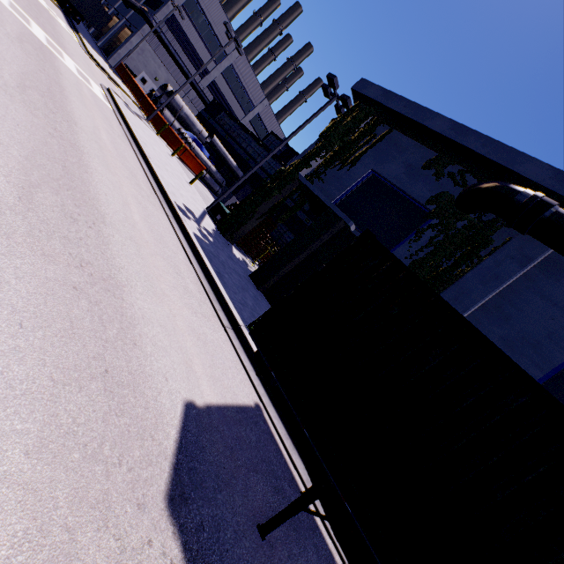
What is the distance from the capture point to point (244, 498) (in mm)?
3693

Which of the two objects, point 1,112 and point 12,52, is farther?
point 12,52

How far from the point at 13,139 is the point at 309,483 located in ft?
26.7

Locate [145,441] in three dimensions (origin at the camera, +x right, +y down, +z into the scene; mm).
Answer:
(-1470, 1727, 3045)

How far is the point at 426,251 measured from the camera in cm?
1098

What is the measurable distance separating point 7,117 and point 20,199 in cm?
269

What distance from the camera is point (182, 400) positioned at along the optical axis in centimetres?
399

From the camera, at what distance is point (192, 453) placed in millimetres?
3479

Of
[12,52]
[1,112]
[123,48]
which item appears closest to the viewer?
[1,112]

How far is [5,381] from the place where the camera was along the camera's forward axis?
234 centimetres

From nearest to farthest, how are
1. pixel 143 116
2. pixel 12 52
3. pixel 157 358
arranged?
pixel 157 358
pixel 12 52
pixel 143 116

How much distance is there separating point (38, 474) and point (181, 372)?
2.31m

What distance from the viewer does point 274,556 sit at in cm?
345

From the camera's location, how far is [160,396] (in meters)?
3.69

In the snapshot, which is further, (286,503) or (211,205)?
(211,205)

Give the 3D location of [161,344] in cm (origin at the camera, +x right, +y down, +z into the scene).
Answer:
(-191, 99, 448)

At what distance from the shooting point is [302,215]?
2555 cm

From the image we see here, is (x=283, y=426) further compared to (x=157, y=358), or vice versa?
(x=283, y=426)

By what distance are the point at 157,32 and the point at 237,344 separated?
41864mm

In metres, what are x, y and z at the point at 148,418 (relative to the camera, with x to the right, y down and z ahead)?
(-1.56, 1.59, 3.29)

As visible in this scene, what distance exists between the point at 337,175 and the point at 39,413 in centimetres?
1419

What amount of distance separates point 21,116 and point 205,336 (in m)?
5.88

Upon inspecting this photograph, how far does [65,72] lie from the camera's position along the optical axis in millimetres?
11812
